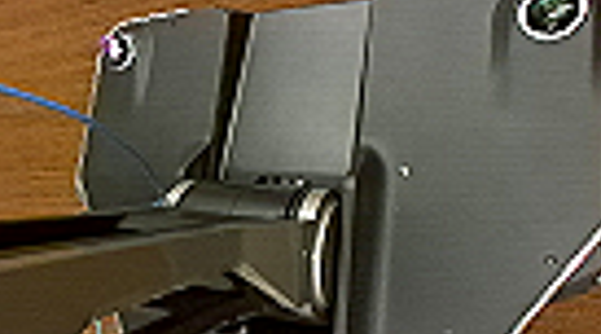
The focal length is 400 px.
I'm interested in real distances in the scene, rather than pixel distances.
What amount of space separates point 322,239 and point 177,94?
309 millimetres

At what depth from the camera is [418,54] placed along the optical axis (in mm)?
423

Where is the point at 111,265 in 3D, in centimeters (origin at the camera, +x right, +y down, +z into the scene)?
(-8.4, 4.4, 17.6)

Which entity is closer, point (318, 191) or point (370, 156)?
point (318, 191)

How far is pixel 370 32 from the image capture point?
0.447 m

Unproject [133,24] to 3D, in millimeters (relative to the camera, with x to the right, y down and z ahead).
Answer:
(-240, -206, 583)

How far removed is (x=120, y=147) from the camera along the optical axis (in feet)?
1.833

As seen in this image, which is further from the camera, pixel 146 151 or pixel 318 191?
pixel 146 151

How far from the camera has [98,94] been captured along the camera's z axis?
1.937ft

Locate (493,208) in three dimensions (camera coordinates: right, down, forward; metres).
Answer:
(0.184, 0.040, 0.374)

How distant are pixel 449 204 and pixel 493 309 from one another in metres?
0.104

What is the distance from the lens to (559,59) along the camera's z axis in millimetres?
372

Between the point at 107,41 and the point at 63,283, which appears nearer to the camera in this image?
the point at 63,283

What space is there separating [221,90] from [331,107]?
0.144 meters

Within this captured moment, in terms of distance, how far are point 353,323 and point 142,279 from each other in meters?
0.254

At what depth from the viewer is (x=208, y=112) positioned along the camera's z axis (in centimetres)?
51.1

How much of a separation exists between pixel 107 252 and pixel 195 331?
0.101 meters

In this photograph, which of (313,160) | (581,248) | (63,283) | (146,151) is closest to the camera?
(63,283)

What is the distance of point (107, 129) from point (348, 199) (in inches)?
15.04

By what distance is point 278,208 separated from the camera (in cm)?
34.9

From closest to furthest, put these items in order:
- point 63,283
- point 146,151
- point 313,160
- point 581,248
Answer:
point 63,283, point 581,248, point 313,160, point 146,151

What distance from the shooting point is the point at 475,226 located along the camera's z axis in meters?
0.376

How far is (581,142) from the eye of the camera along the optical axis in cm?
35.7
